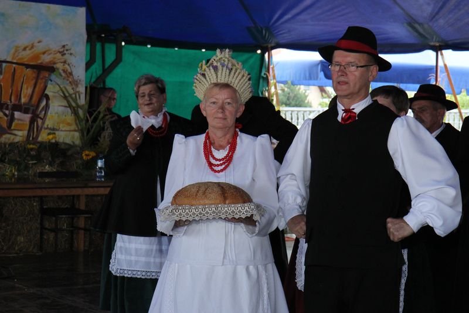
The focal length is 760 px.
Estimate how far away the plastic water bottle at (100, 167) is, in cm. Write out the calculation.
Edges: (100, 154), (100, 181)
Physical span ≈ 31.5 cm
Span in the image = 181 − 154 = 27 px
Distance from the camera = focal length × physical span ÷ span in the image = 760 × 31.5 ÷ 27 = 886.7 cm
